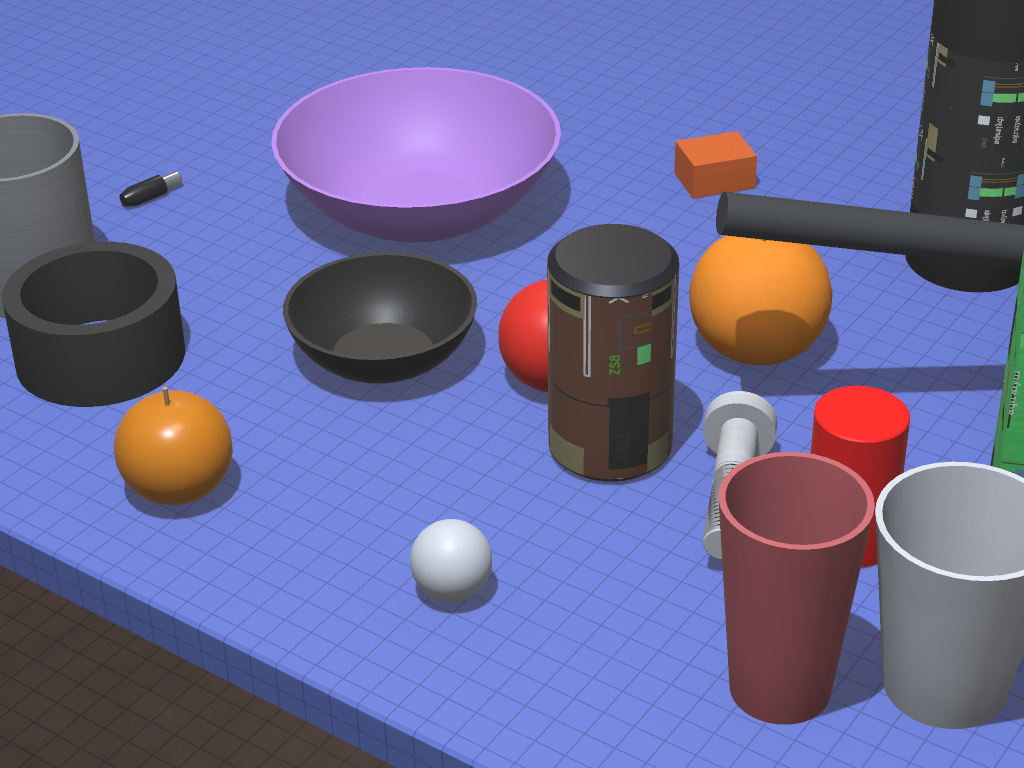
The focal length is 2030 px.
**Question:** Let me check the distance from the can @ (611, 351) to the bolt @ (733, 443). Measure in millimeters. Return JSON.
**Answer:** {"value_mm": 85}

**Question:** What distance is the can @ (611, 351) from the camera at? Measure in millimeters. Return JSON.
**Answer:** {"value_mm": 1006}

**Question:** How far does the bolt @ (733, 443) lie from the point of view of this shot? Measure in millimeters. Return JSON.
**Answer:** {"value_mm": 1037}

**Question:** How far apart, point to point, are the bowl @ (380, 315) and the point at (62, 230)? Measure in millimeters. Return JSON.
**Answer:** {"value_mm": 190}

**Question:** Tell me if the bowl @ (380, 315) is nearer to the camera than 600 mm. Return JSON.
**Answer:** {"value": false}

